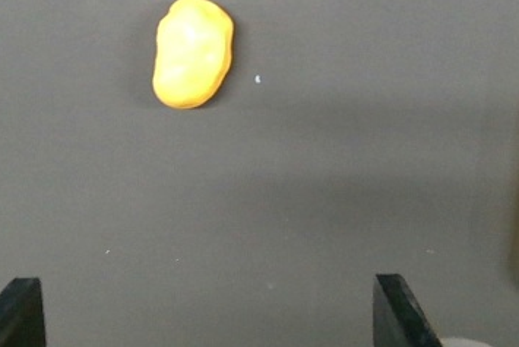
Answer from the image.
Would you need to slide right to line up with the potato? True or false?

False

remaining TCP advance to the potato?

Approx. 30 cm

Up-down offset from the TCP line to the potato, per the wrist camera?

Up by 7 cm

